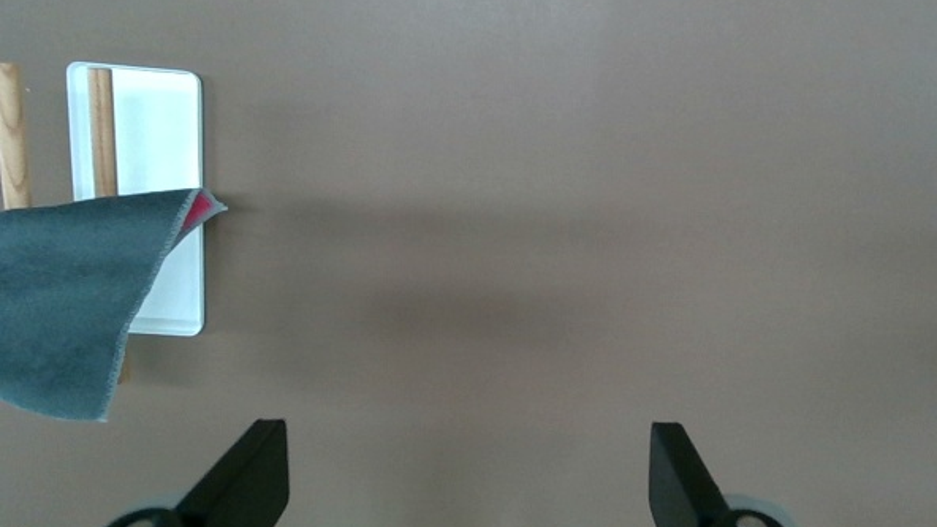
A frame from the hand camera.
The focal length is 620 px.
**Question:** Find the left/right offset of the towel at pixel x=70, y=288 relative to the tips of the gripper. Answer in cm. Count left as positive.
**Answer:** 29.5

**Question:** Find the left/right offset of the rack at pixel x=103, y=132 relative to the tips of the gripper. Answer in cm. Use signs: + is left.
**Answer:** 27.7

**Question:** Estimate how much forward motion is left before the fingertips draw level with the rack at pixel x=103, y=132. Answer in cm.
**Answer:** 27.2

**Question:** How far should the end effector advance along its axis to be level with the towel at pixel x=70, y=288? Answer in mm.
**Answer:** 254

